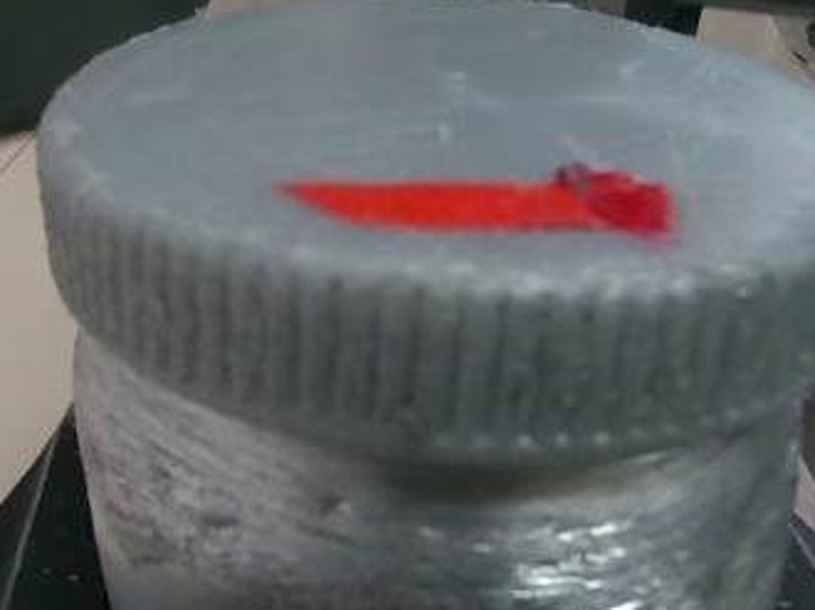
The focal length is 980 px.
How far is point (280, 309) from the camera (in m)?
0.05
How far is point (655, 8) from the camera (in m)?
0.10
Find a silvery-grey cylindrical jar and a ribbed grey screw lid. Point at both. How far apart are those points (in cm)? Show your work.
Silvery-grey cylindrical jar: at (433, 490), depth ≈ 5.1 cm
Ribbed grey screw lid: at (554, 342), depth ≈ 4.8 cm
Gap across the image ≈ 1.0 cm
Depth gap = 5.1 - 4.8 = 0.3 cm
Distance = sqrt(gap across the image^2 + depth gap^2) = sqrt(1.0^2 + 0.3^2) = 1.0 cm
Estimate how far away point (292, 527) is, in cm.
5.3
